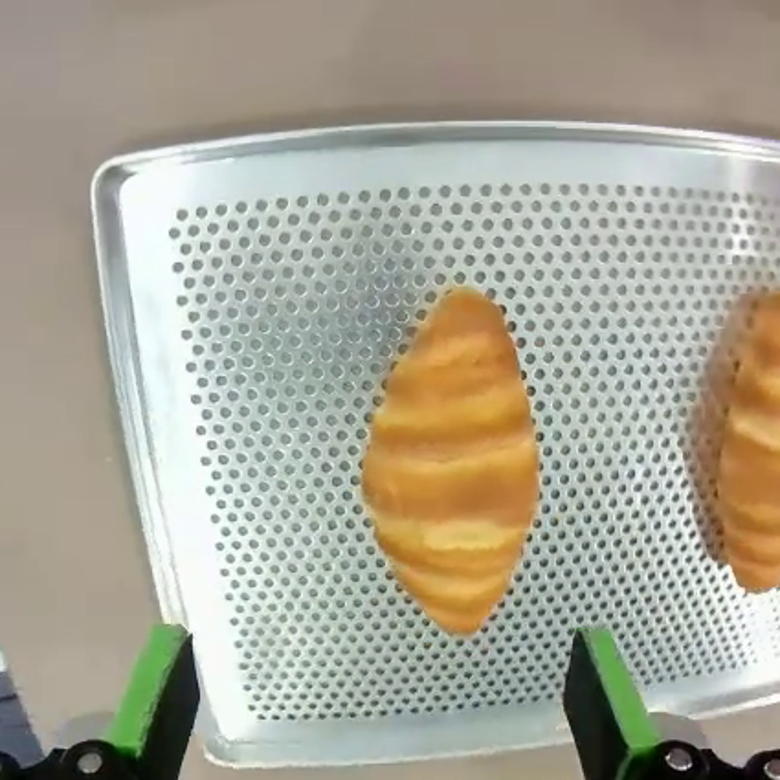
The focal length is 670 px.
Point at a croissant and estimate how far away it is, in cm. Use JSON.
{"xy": [450, 457], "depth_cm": 23.9}
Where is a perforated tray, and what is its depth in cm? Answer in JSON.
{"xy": [272, 265], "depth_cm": 25.6}
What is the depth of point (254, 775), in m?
0.35
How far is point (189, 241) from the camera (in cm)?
25.2
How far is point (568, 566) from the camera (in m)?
0.31
